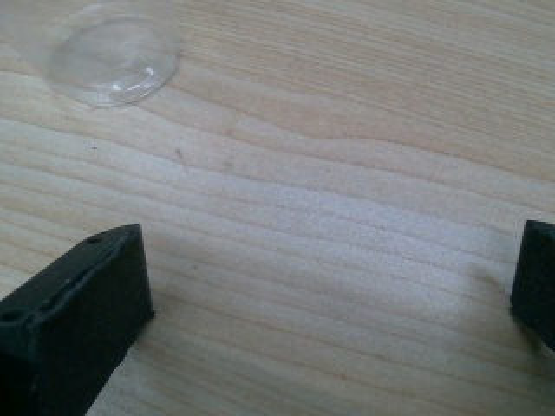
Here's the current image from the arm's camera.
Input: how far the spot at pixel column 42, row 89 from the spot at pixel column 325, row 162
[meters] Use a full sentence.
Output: The distance separating the spot at pixel column 42, row 89 and the spot at pixel column 325, row 162 is roughly 0.101 meters.
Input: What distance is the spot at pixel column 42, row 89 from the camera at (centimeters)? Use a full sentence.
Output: From where the picture was taken, the spot at pixel column 42, row 89 is about 13.3 centimeters away.
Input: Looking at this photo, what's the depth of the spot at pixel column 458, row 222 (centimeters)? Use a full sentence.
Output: The camera is separated from the spot at pixel column 458, row 222 by 10.3 centimeters.
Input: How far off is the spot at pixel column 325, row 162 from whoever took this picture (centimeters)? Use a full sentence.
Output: From where the picture was taken, the spot at pixel column 325, row 162 is about 11.4 centimeters away.
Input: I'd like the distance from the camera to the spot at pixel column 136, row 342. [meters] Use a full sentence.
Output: The spot at pixel column 136, row 342 sits 0.092 meters from the camera.
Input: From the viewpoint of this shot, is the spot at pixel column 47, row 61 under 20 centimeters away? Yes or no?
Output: Yes
